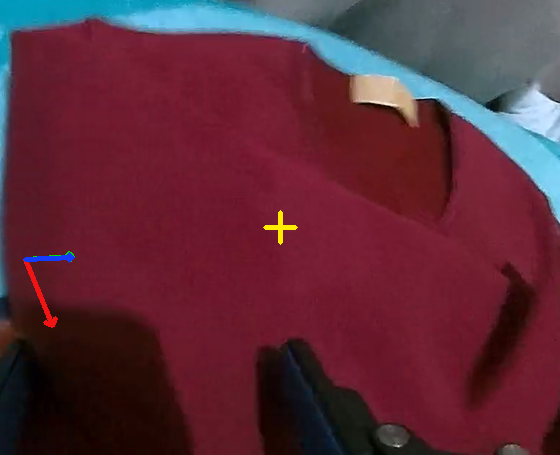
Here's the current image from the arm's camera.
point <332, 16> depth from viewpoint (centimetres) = 30
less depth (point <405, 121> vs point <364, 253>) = point <364, 253>
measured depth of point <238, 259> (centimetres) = 14
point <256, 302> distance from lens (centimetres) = 14
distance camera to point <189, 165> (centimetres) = 15
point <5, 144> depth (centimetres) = 14
